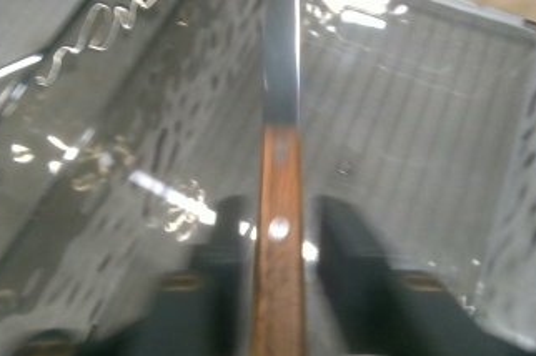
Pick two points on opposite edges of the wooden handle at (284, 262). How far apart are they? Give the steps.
True size ≈ 1.1 cm
Edge pixels: (257, 262), (302, 262)
Size in pixels = 302 - 257 = 45 px
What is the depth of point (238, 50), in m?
0.188
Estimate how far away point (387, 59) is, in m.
0.200
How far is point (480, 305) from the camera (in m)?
0.154
